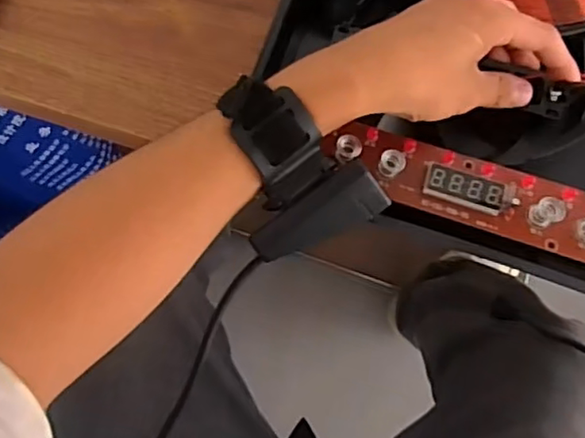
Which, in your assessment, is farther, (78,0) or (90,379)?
(90,379)

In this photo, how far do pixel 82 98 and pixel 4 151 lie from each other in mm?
572

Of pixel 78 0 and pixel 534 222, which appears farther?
pixel 78 0

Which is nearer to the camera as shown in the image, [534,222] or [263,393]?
[534,222]

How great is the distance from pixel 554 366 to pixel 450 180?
0.31m

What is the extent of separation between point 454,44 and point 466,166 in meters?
0.08

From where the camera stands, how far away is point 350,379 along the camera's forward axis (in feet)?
3.42

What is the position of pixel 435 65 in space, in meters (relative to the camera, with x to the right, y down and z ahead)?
(0.071, -0.078, 0.306)

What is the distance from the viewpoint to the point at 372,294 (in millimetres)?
1112

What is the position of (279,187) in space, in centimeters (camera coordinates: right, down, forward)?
(-0.8, -1.7, 30.4)

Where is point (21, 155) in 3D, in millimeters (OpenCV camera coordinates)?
(-423, -98, 897)

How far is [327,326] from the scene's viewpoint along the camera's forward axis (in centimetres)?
106.3

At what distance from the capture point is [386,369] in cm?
106.8

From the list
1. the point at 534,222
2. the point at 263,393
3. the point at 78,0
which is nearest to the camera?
the point at 534,222

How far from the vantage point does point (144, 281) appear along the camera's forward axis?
0.29 metres

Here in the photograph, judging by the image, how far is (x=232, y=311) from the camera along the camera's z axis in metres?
0.99

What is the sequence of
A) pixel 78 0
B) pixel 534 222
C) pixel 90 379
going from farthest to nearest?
pixel 90 379
pixel 78 0
pixel 534 222

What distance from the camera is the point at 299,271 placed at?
3.531 ft

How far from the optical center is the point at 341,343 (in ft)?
3.49

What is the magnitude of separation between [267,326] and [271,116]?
77.3 centimetres

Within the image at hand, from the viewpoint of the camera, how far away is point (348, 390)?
1.03m

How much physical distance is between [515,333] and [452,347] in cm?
9.8

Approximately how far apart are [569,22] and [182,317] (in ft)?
1.32
